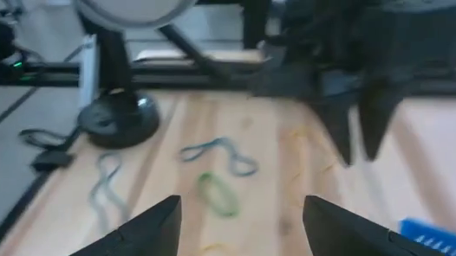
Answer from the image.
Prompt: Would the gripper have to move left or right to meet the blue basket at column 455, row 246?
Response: right

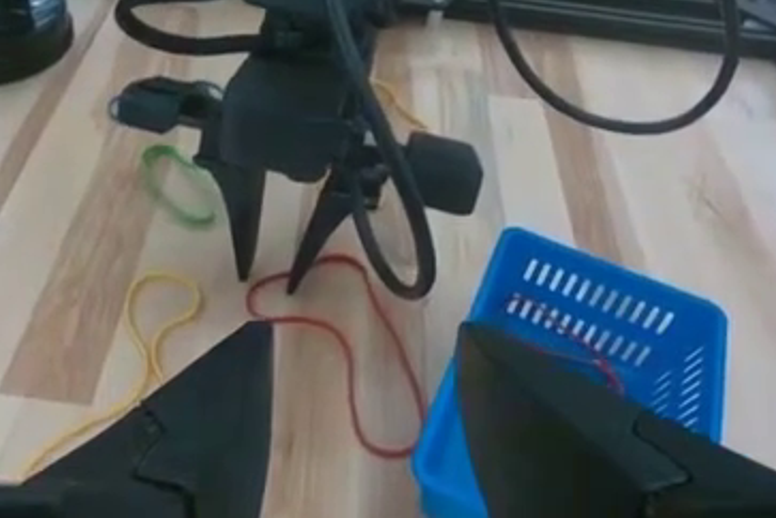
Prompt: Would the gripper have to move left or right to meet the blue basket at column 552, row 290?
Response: right

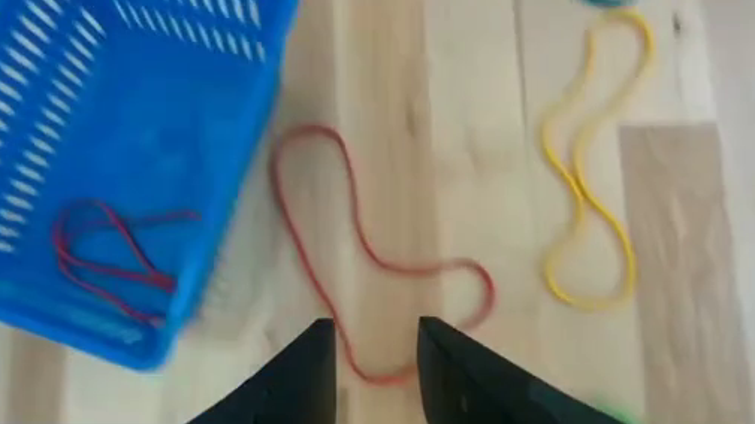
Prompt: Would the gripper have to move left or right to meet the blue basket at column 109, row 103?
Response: left

